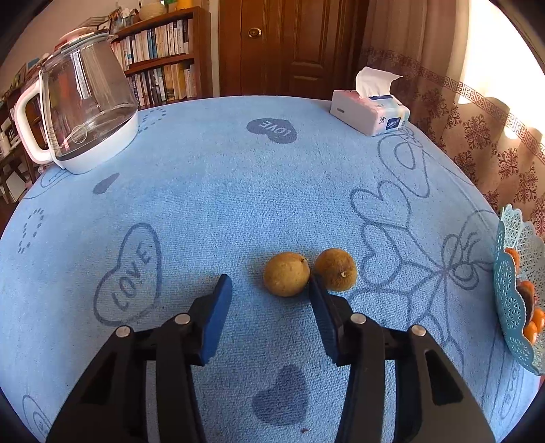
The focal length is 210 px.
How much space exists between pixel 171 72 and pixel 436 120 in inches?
49.23

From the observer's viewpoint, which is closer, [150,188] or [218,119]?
[150,188]

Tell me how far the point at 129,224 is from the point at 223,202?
3.25 inches

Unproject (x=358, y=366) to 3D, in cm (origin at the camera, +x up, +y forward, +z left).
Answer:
(-4.4, 5.1, -2.8)

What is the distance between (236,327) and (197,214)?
90 mm

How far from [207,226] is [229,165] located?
75 mm

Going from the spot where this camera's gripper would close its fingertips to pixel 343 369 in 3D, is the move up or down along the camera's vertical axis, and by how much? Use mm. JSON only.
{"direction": "down", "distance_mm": 48}

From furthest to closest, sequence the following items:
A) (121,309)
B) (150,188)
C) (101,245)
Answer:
(150,188) → (101,245) → (121,309)

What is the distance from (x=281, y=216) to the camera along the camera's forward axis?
15.9 cm

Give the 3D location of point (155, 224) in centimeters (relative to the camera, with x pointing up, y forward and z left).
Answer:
(0.1, 14.7, 9.0)

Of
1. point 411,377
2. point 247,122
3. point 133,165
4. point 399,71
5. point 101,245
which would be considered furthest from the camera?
point 399,71

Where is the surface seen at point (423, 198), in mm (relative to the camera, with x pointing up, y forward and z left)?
(29, 188, -171)

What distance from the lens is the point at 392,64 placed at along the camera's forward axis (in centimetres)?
59.2

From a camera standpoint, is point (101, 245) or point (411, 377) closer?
point (411, 377)

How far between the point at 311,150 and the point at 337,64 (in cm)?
116.2

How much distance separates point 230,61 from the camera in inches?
36.02

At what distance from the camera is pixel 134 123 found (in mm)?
230

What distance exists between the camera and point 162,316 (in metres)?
0.107

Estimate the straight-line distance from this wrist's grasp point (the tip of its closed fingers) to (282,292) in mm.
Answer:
21

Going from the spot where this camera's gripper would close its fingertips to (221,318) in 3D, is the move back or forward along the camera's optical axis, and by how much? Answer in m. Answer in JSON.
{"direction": "back", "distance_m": 0.038}

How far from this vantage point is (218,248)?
140 millimetres

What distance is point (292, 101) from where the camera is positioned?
33.0cm

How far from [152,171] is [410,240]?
0.255 metres

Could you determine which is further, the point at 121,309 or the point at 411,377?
the point at 121,309

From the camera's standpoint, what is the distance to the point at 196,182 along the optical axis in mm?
178

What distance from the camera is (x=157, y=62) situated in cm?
70.2

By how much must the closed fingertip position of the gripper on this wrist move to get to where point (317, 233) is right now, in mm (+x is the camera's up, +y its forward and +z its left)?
(28, 22, -35)
